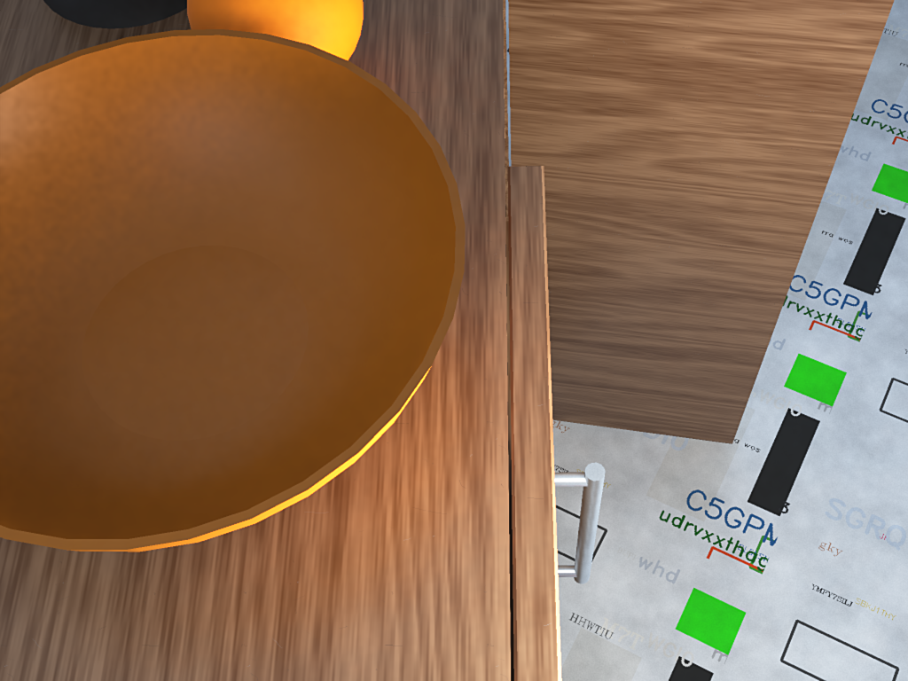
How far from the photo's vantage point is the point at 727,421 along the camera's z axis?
999 millimetres

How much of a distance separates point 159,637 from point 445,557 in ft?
0.30

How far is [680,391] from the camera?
0.97 meters

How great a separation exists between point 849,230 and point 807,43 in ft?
1.91

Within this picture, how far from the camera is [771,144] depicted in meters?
0.69

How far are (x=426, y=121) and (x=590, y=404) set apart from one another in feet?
1.99

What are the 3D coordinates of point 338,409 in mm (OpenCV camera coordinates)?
(-38, 23, 366)

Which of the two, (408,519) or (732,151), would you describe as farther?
(732,151)

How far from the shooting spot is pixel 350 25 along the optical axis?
0.43 meters

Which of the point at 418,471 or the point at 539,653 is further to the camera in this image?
the point at 418,471

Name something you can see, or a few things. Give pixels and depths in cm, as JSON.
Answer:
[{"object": "bowl", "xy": [207, 283], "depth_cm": 40.5}]

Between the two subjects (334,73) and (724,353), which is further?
(724,353)

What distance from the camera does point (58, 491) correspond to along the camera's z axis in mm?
350

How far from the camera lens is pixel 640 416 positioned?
101.9cm

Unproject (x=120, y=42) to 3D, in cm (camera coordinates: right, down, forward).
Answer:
(-11.9, -10.6, 39.8)

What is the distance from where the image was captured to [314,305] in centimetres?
39.7

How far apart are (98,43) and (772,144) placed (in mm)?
406

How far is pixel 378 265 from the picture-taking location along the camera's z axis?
1.281 feet
